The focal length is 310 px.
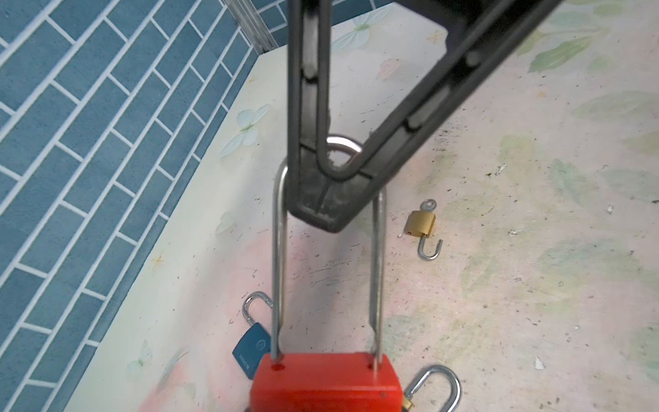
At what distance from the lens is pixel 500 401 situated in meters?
0.184

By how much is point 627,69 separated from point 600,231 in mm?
146

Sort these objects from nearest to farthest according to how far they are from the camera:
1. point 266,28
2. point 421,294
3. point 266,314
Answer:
point 421,294
point 266,314
point 266,28

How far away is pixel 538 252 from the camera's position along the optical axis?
22.3 centimetres

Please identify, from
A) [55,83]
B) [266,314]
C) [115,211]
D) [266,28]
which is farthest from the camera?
[266,28]

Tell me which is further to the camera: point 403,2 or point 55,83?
point 55,83

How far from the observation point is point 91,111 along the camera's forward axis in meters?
0.462

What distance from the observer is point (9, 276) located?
37.7 centimetres

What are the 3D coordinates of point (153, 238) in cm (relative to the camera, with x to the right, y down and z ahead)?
(-31.0, 5.6, 52.9)

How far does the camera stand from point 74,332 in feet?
1.406

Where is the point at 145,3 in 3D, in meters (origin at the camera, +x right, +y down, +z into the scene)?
(-0.301, -0.303, 0.535)

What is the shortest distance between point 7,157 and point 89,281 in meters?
0.180

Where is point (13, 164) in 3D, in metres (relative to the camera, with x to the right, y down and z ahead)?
(-0.401, -0.048, 0.389)

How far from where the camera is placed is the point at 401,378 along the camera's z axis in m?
0.217

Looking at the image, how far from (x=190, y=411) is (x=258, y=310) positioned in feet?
0.376

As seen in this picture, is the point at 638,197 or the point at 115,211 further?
the point at 115,211

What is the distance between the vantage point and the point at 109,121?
48.2 cm

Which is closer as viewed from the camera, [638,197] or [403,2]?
[403,2]

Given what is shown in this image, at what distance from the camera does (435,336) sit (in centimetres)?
22.2

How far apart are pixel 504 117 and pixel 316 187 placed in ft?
0.953

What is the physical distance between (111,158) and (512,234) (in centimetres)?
54.5

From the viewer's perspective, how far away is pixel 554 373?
18.0 cm

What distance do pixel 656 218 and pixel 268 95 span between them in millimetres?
526
